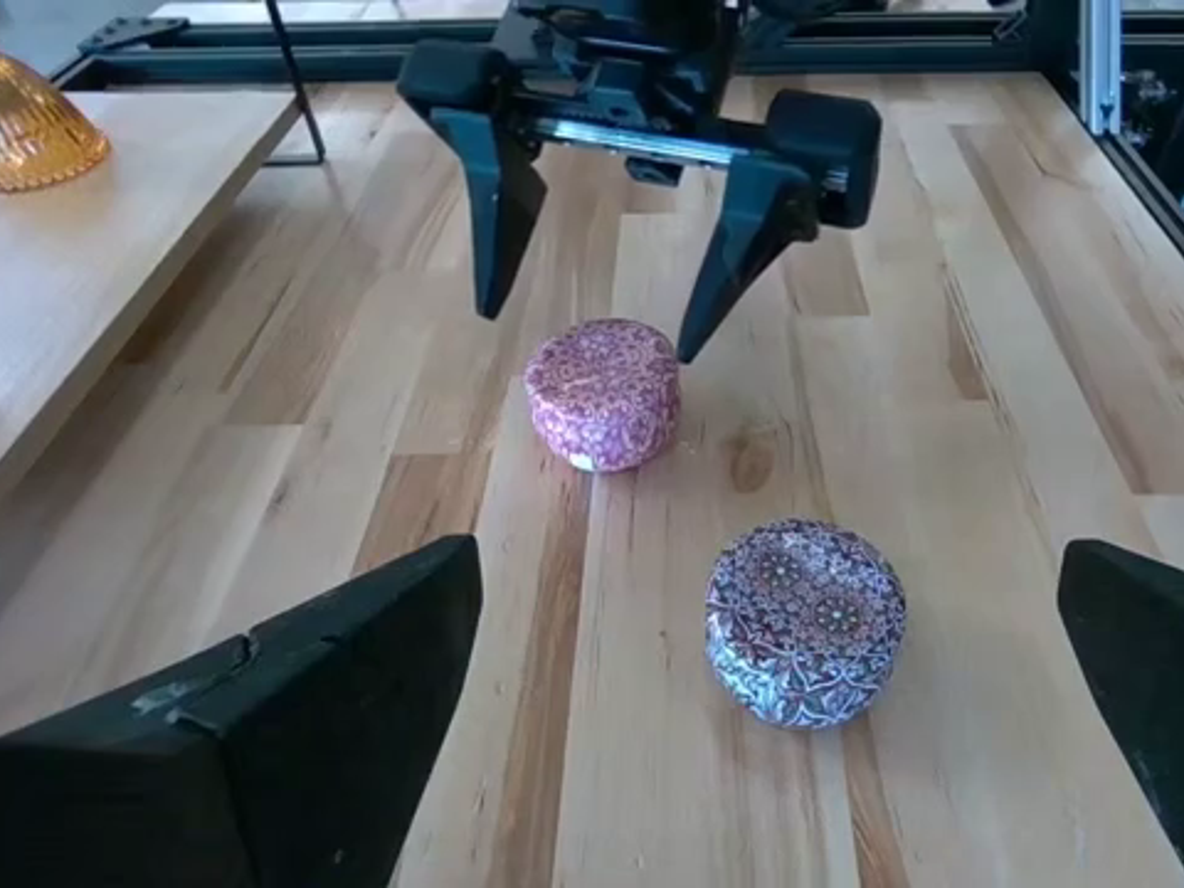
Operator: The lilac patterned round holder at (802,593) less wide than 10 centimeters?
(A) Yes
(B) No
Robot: (A)
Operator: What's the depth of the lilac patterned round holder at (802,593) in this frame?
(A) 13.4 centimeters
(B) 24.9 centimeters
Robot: (B)
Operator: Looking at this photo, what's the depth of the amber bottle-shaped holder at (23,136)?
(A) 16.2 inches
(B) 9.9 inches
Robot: (A)
